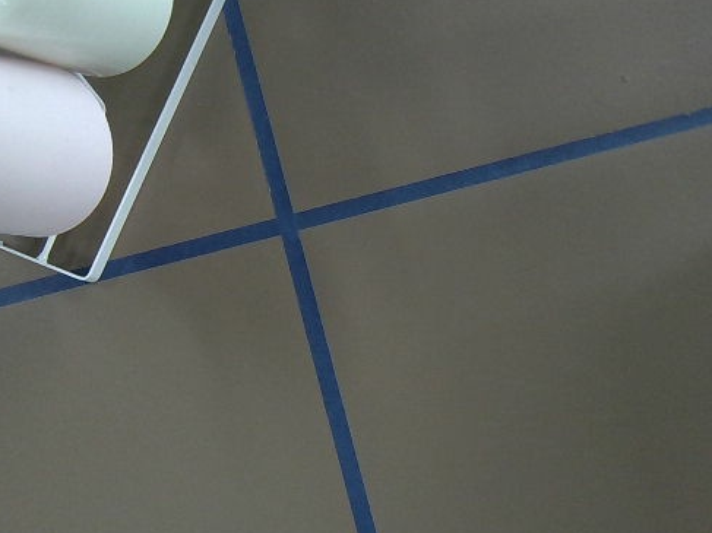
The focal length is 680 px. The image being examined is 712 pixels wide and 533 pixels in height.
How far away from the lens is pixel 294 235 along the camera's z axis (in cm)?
38.2

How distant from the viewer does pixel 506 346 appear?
378mm

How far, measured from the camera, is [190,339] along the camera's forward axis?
1.227 ft

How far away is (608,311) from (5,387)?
1.107 feet

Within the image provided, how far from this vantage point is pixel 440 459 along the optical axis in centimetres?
36.9

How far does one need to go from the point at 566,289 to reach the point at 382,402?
12.0 centimetres

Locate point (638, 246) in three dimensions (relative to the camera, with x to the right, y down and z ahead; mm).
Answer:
(158, -11, 386)

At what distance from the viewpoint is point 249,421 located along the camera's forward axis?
36.9cm

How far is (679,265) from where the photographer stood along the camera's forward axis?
0.385m

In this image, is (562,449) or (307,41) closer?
(562,449)

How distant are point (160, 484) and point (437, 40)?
29.4 centimetres

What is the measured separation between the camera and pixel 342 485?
1.202 ft

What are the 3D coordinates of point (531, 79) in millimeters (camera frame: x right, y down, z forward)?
(100, -106, 396)

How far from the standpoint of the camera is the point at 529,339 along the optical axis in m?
0.378

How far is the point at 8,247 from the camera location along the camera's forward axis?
372 mm

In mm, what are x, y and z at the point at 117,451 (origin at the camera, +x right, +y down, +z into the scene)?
(-131, 102, 366)

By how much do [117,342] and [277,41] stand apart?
193 mm

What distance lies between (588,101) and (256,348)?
0.768 feet

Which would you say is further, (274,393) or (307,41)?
(307,41)

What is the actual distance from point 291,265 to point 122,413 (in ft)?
0.408
